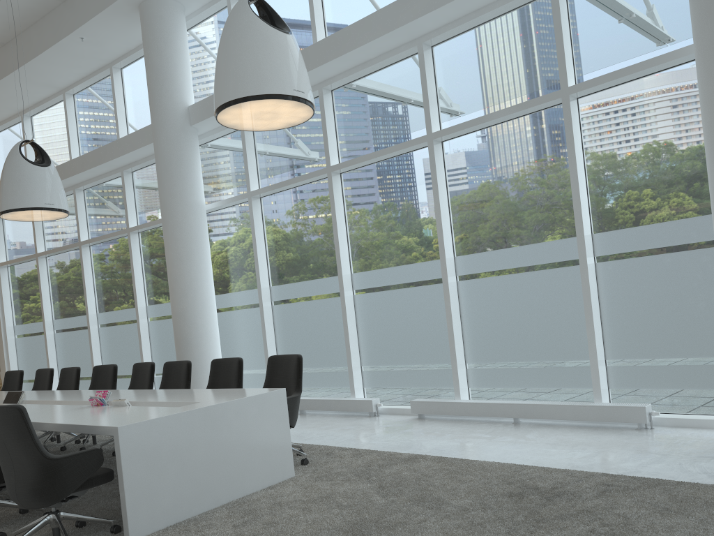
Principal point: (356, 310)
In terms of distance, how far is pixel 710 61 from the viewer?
4409mm

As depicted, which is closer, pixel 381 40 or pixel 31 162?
pixel 381 40

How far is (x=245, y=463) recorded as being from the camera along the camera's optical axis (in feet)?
15.3

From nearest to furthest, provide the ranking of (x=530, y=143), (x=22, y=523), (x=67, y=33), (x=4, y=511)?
(x=22, y=523) → (x=4, y=511) → (x=530, y=143) → (x=67, y=33)

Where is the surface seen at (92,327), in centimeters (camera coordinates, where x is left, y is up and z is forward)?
(510, -32, 1191)

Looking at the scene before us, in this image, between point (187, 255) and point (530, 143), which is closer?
point (530, 143)

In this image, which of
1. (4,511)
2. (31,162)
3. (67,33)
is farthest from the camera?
(67,33)

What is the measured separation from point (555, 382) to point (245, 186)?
5423mm

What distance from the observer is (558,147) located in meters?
6.13

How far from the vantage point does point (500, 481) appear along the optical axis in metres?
4.32

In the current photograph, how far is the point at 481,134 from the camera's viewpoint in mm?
6701

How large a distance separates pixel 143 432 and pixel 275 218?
536 centimetres

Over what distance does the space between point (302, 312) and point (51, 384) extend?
11.8 ft

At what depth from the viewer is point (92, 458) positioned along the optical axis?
3.87 metres

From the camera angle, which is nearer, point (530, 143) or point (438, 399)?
point (530, 143)

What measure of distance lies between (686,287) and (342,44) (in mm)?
4586

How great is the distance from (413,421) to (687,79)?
4258 mm

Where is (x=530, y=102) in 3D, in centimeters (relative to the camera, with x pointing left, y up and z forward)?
(-172, 206, 612)

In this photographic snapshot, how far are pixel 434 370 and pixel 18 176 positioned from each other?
19.7ft

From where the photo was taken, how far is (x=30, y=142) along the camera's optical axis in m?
8.57

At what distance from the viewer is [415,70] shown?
722cm

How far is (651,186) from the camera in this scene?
557 cm

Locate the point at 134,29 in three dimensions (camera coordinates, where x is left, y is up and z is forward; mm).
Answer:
(3557, 4486, 9874)
